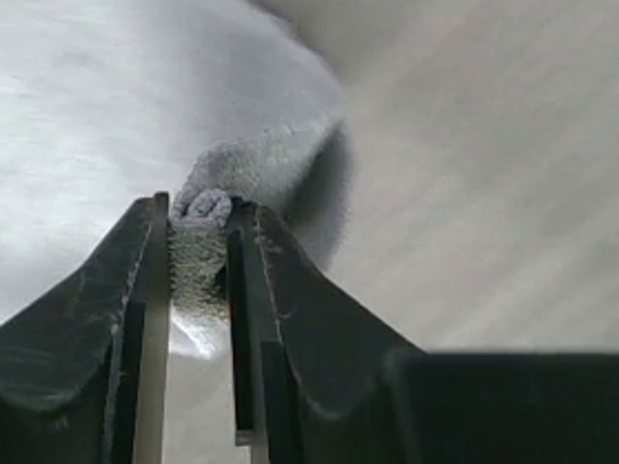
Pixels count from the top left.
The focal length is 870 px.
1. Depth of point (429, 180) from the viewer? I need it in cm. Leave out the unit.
22.4
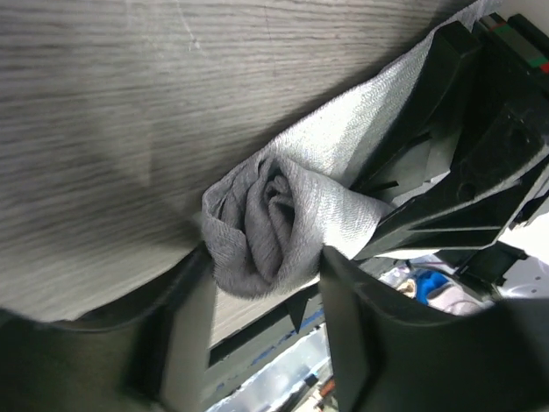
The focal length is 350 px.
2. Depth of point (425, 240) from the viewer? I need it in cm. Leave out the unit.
19.8
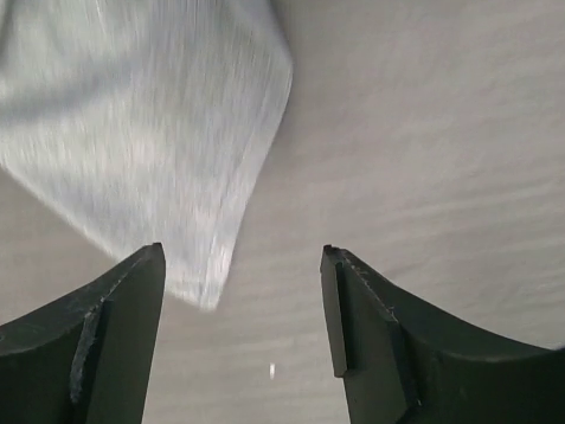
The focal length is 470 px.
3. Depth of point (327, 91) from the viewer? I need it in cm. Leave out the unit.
19.3
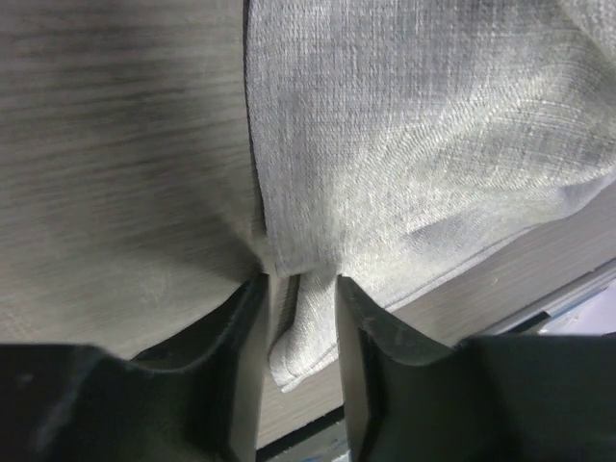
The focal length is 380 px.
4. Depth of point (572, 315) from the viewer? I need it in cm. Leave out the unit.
58.9
